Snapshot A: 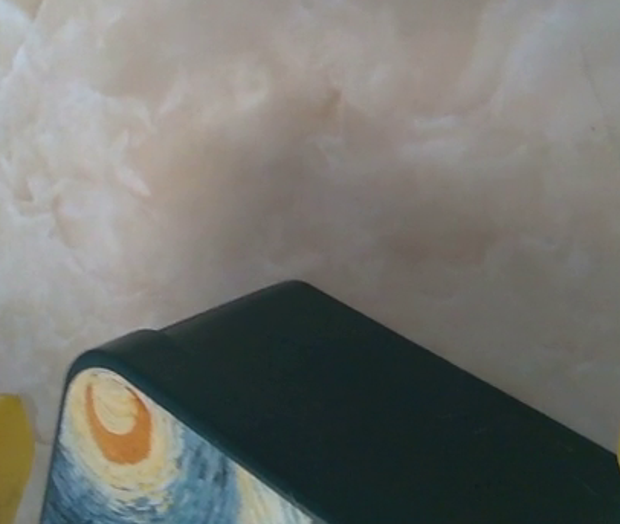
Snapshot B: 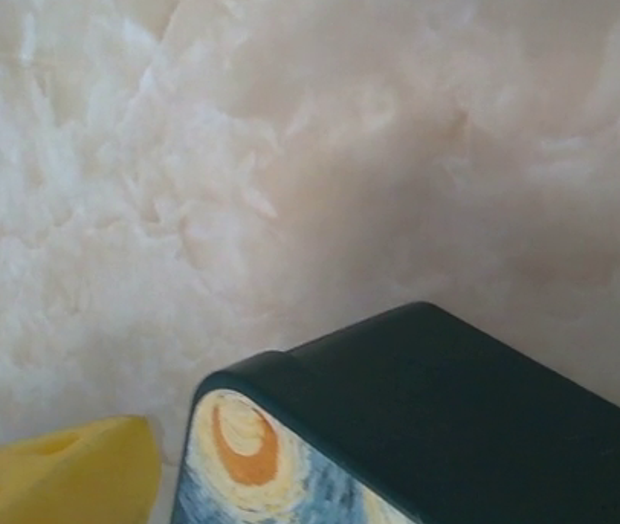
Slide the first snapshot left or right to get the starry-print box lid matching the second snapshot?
right
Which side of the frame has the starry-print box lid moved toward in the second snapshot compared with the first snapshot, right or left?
right
